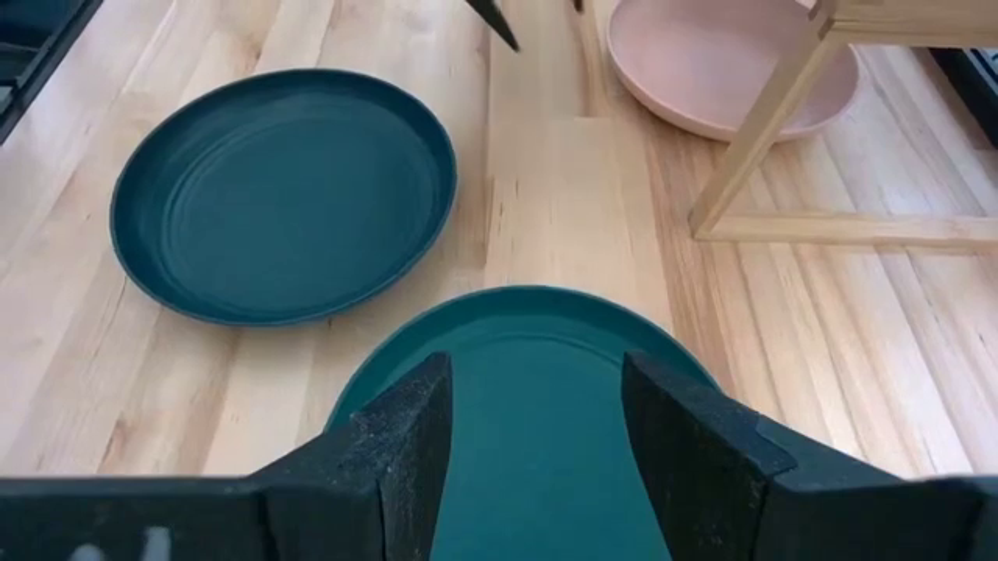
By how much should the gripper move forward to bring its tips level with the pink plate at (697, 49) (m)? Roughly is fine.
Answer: 0.38 m
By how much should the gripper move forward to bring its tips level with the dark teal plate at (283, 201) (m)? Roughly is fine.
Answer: 0.22 m
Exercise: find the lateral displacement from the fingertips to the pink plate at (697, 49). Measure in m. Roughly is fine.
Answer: 0.16 m to the right
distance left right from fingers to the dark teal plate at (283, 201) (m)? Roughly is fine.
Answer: 0.14 m to the left
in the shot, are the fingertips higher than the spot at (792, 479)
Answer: yes
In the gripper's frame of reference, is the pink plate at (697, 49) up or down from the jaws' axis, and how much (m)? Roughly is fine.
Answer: 0.09 m up
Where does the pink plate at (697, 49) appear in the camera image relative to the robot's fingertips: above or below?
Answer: above
